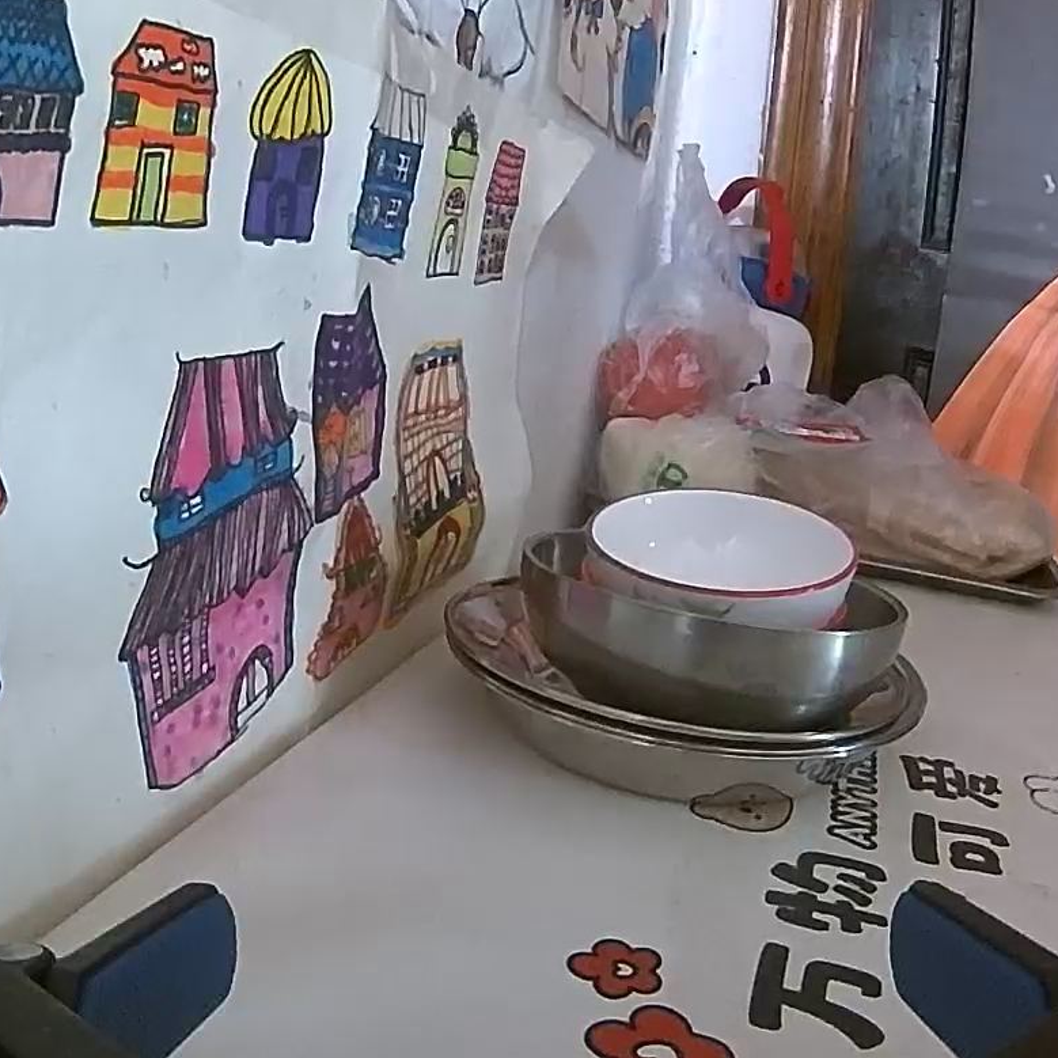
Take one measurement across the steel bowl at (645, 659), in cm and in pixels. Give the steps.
Physical size ~ 11.1 cm
Edge pixels: (528, 607), (887, 673)
Apparent size = sqrt((887 - 528)**2 + (673 - 607)**2) = 365 px
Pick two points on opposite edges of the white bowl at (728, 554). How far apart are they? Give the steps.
Physical size ~ 8.5 cm
Edge pixels: (589, 530), (852, 578)
Apparent size = sqrt((852 - 589)**2 + (578 - 530)**2) = 267 px
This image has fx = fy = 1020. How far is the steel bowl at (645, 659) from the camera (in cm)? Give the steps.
Depth = focal length * physical size / apparent size = 1020 * 11.1 / 365 = 31.0 cm
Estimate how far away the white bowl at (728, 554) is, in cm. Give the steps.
Depth = focal length * physical size / apparent size = 1020 * 8.5 / 267 = 32.5 cm
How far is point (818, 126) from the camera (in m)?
0.68
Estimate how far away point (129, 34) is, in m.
0.17
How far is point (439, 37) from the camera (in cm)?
30.4
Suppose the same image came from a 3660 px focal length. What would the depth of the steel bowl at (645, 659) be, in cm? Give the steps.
Depth = focal length * physical size / apparent size = 3660 * 11.1 / 365 = 111.3 cm
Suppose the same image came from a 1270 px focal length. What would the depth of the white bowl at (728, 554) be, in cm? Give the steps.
Depth = focal length * physical size / apparent size = 1270 * 8.5 / 267 = 40.4 cm
